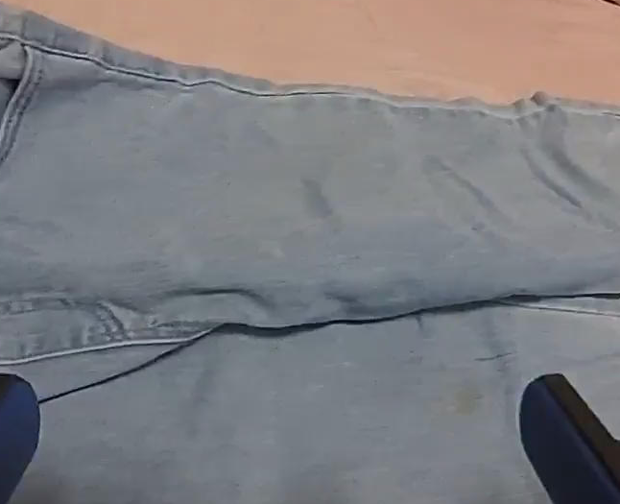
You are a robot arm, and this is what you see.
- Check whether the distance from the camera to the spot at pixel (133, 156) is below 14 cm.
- no
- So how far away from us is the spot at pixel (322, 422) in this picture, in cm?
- about 22.0 cm
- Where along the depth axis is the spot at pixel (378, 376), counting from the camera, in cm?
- about 23.7 cm
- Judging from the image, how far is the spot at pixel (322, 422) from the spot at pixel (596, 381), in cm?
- about 14.4 cm
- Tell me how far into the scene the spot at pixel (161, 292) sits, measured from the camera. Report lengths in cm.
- about 21.8 cm
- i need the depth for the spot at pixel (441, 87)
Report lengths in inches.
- about 15.2 in
